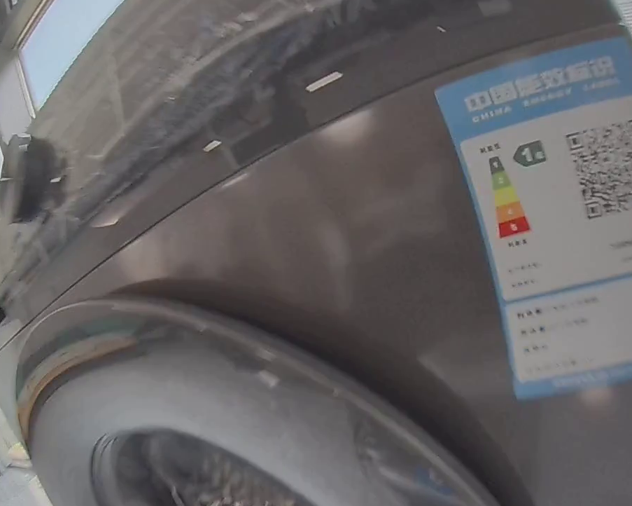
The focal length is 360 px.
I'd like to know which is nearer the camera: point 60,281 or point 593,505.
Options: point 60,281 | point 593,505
point 593,505
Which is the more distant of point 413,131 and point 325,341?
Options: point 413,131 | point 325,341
point 325,341
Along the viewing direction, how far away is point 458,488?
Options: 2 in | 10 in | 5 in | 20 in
5 in
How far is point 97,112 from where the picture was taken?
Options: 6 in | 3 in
6 in
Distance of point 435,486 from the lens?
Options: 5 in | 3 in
5 in
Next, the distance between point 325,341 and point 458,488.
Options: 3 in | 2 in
3 in
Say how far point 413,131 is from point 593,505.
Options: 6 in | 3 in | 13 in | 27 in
6 in
